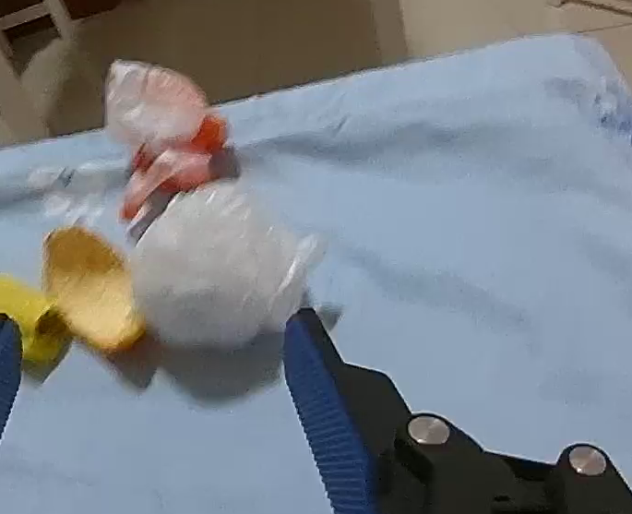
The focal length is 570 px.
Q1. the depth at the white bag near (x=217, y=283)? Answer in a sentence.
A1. Along the camera's viewing axis, the white bag near (x=217, y=283) is 18.3 cm out.

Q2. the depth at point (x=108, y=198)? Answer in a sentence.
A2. Along the camera's viewing axis, point (x=108, y=198) is 27.8 cm out.

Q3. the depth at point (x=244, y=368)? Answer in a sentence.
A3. Along the camera's viewing axis, point (x=244, y=368) is 20.9 cm out.

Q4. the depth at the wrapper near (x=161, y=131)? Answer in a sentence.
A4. Along the camera's viewing axis, the wrapper near (x=161, y=131) is 24.6 cm out.

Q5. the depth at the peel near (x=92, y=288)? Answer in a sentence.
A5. Along the camera's viewing axis, the peel near (x=92, y=288) is 23.0 cm out.

